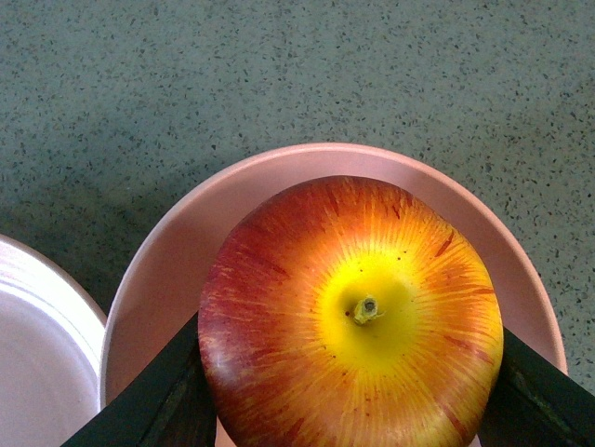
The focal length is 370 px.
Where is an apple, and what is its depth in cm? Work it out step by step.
Position in the image: (350, 321)
Endpoints: (199, 311), (498, 311)
Size in the image = 498 - 199 = 299 px
True size ~ 6.0 cm
Depth = focal length * true size / size in the image = 370 * 6.0 / 299 = 7.4 cm
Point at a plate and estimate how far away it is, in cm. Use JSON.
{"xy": [158, 293], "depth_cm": 11.1}
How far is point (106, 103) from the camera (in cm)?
18.4
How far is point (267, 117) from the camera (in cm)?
18.6
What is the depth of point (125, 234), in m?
0.163
